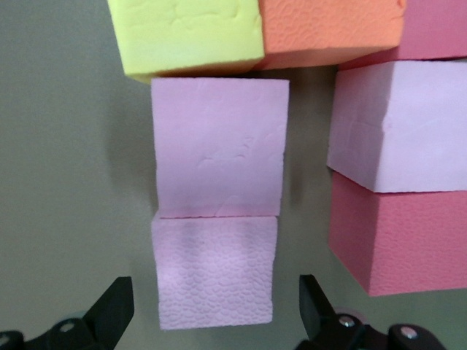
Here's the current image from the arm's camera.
Prompt: Is the pink foam cube seen at (220, 127)'s width under 0.02 m?
Response: no

Prompt: Looking at this photo, what's the depth of the orange cube seen at (309, 33) (meters)?
Response: 0.114 m

